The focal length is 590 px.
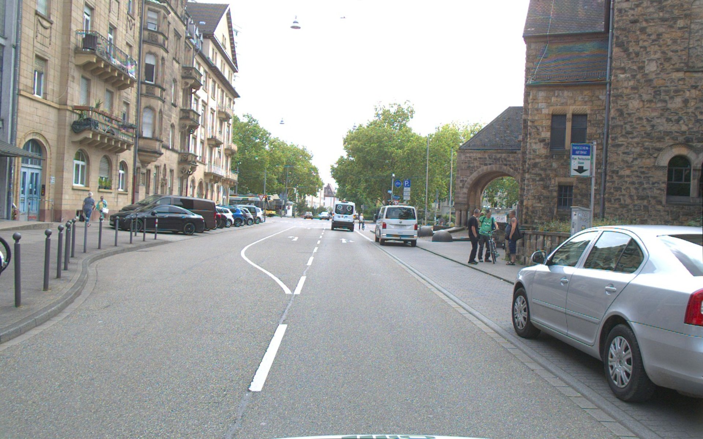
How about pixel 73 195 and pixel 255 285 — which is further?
pixel 73 195

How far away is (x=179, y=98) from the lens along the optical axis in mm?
51129

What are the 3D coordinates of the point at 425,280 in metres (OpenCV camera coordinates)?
(1.59, 1.44, 13.77)

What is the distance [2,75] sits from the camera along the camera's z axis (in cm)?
2466

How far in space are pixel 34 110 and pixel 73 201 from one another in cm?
522

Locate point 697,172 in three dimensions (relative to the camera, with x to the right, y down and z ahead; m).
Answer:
(11.84, -1.43, 20.58)

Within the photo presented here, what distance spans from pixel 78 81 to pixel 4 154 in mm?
9249

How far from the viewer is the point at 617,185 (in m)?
21.4

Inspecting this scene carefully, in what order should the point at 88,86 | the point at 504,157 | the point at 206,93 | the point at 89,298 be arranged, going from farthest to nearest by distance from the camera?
the point at 206,93 → the point at 504,157 → the point at 88,86 → the point at 89,298

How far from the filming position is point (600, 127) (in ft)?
78.4

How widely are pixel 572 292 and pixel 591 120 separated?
65.1 feet

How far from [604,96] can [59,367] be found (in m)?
23.2

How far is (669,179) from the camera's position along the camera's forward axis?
2589cm

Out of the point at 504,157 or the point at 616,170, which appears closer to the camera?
the point at 616,170

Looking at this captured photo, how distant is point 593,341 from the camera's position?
568cm

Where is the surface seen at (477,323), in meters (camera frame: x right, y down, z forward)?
(1.72, 1.47, 8.45)

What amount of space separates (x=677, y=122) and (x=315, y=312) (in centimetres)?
1739

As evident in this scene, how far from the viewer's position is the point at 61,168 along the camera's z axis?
28.8 meters

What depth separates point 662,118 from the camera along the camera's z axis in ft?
68.7

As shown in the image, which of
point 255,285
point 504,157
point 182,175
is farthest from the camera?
point 182,175

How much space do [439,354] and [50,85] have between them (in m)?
27.5

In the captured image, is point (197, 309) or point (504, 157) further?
point (504, 157)

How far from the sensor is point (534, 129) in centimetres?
2486
